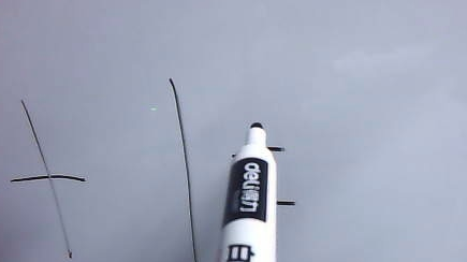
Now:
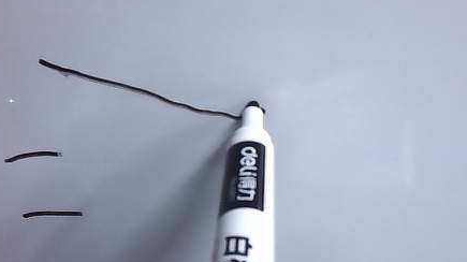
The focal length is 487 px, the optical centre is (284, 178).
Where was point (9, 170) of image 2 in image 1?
hidden
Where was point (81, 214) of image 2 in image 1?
[294, 204]
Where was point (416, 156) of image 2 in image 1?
out of view
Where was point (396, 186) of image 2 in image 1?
out of view
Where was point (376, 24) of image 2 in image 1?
out of view
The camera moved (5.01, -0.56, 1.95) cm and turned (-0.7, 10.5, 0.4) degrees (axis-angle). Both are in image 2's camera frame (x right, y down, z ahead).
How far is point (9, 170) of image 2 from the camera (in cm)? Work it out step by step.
Match in image 1: hidden, so can't triangulate
Depth ≈ 20.9 cm
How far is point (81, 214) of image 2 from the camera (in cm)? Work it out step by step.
Match in image 1: (294, 204)
Lens distortion: small
Corrected for the turn = (294, 204) rotated by (0.7, -10.5, -0.4) degrees = (204, 199)
Parallax in x = 204 - 81 = 123 px
Pixels from centre = 204 - 284 = -80 px
Depth = (focal length × move right - pixels from centre × move ahead) / parallax = (487 × 5.01 - (-80) × 1.95) / 123 = (2439.87 - (-156)) / 123 = 2595.87 / 123 = 21.1 cm
